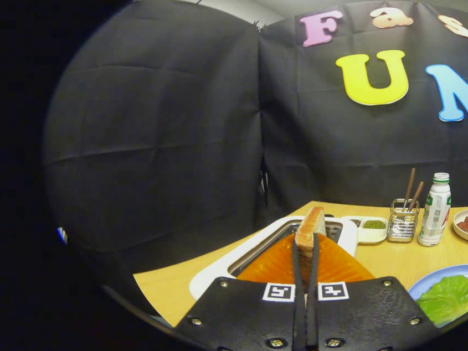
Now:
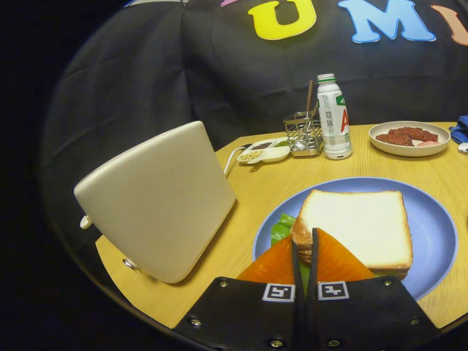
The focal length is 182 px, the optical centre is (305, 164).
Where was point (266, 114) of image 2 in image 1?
[346, 183]
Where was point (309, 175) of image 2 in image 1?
[410, 261]
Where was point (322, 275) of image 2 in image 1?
on the gripper
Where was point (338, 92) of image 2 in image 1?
[449, 193]
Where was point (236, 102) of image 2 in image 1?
[315, 164]
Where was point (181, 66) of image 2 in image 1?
[256, 107]
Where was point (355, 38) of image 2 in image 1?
[442, 115]
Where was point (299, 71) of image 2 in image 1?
[387, 146]
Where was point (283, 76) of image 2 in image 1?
[371, 148]
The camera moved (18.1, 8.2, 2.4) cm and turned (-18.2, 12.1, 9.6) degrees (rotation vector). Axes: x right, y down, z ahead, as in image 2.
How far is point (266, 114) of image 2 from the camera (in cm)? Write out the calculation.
Same point in image 1: (346, 183)
Lens distortion: too large to triangulate
Depth ≈ 77.7 cm
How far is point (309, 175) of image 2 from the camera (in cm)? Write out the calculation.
Same point in image 1: (410, 261)
Lens distortion: too large to triangulate
Depth ≈ 36.7 cm
